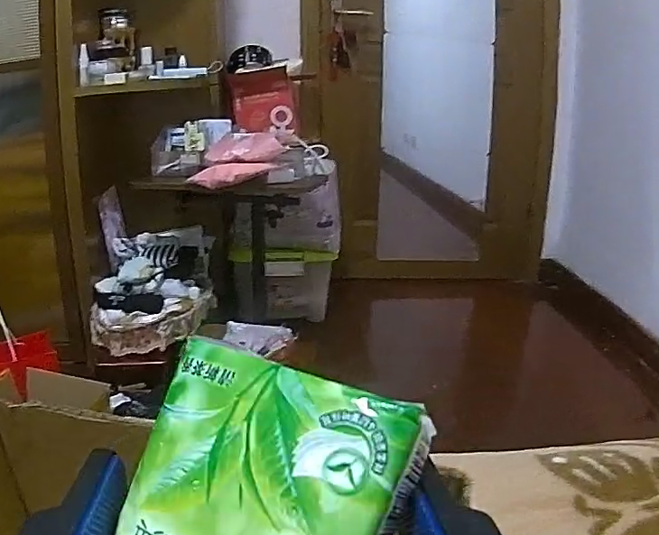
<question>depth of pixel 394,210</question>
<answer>202 cm</answer>
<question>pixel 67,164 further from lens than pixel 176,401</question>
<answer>yes</answer>
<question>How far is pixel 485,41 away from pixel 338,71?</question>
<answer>55 cm</answer>
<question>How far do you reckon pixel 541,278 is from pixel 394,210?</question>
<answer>66 cm</answer>
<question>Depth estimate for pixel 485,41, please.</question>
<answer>182 cm</answer>
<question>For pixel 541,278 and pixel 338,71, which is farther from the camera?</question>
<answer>pixel 541,278</answer>
